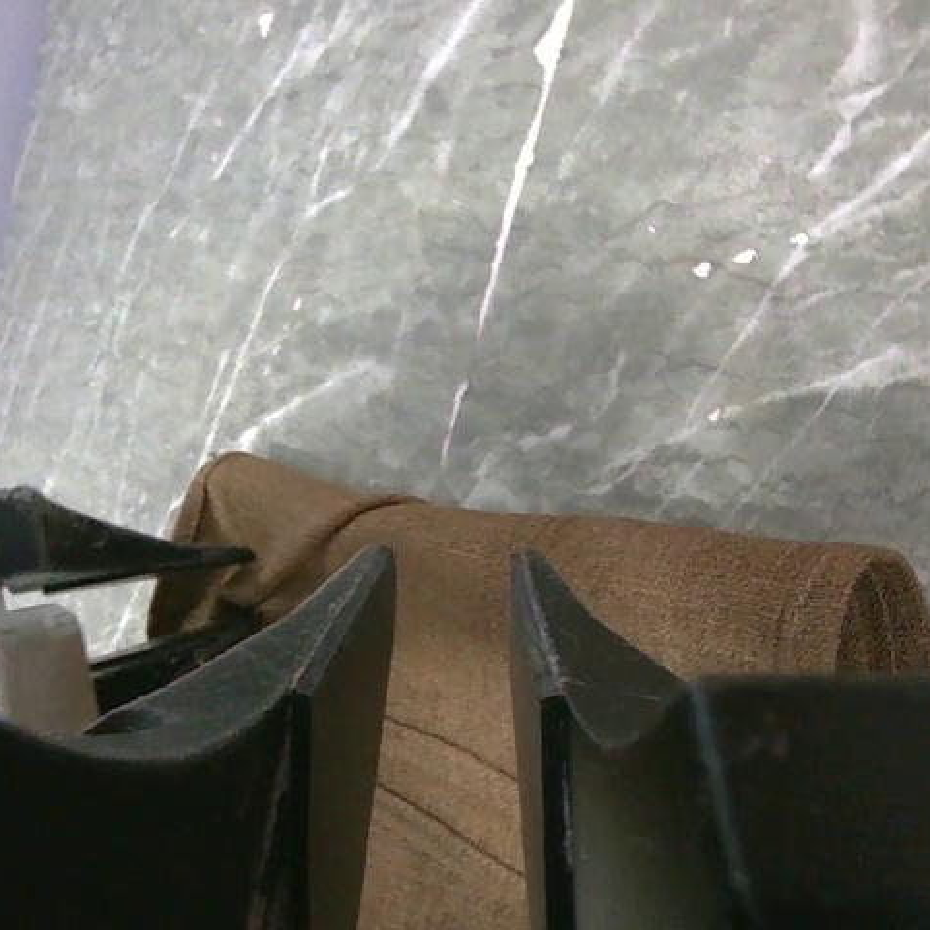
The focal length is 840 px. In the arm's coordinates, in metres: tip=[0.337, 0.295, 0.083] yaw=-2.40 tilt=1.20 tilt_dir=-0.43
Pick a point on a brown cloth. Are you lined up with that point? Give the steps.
Brown cloth: pixel (733, 601)
Going straight down, the gripper lands at: (621, 573)
Gap right in the image ≈ 0.026 m
Gap up in the image ≈ -0.007 m
Image right, in the arm's axes = (cos(yaw), sin(yaw)) = (cos(-2.40), sin(-2.40)) = (-0.737, -0.675)
Image up, in the arm's axes = (-sin(yaw), cos(yaw)) = (0.675, -0.737)
Move = gap right * image right + gap up * image up = 0.026 * (-0.737, -0.675) + (-0.007) * (0.675, -0.737) = (-0.024, -0.012) m
New position = tip + move = (0.337, 0.295) + (-0.024, -0.012) = (0.313, 0.283) m
Distance to move = sqrt((-0.024)^2 + (-0.012)^2) = 0.027 m
Lined up (within 0.02 m)? 0.027 >= 0.02, so no
